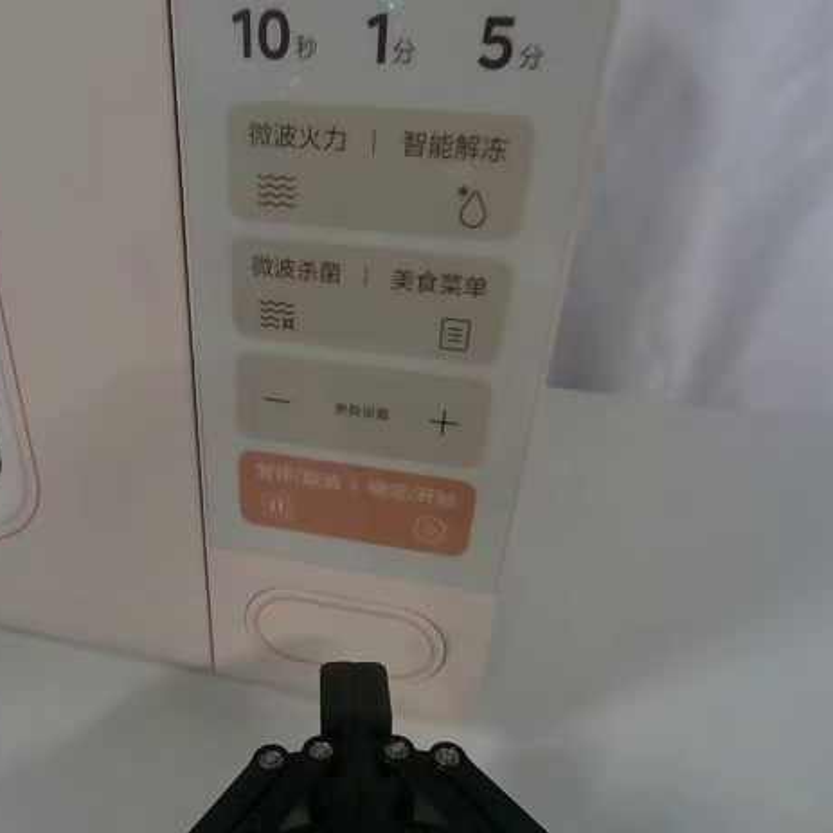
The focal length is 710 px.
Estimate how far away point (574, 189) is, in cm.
13.4
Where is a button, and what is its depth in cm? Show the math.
Position in the image: (348, 635)
Edge pixels: (246, 616), (442, 653)
Apparent span = sqrt((442 - 246)**2 + (653 - 616)**2) = 199 px
Physical span ~ 5.8 cm
Depth = focal length * physical span / apparent span = 710 * 5.8 / 199 = 20.7 cm
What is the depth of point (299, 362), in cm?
16.3
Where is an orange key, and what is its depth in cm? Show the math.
Position in the image: (355, 506)
Edge pixels: (239, 484), (472, 520)
Apparent span = sqrt((472 - 239)**2 + (520 - 484)**2) = 236 px
Physical span ~ 6.0 cm
Depth = focal length * physical span / apparent span = 710 * 6.0 / 236 = 18.1 cm
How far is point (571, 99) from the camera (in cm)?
12.7
